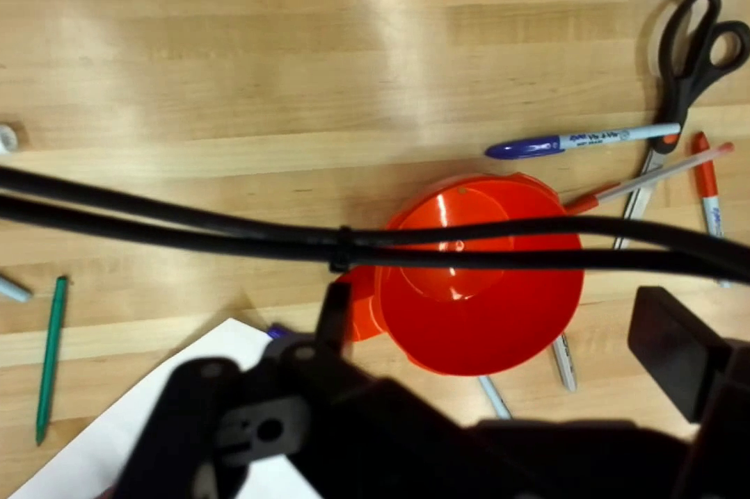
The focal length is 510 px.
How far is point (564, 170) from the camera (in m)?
0.400
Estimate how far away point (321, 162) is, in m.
0.371
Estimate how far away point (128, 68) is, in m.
0.333
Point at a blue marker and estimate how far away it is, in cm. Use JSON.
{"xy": [586, 140], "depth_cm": 38.0}
